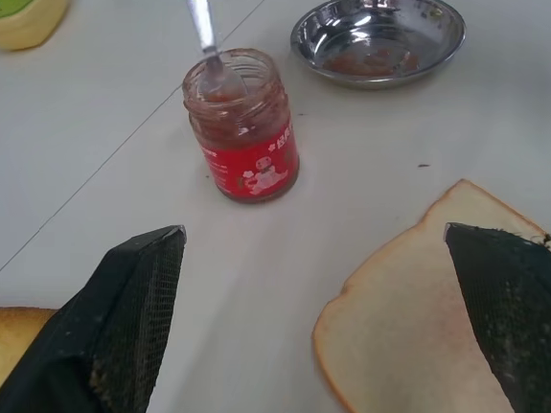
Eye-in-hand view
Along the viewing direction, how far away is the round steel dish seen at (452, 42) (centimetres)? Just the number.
29.3
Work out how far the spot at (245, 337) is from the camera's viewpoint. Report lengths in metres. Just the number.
0.193
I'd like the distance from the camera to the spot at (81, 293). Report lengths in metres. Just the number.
0.066
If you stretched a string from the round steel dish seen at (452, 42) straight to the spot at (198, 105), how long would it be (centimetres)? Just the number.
22.0
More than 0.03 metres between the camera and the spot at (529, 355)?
Yep
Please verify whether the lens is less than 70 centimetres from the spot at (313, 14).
Yep
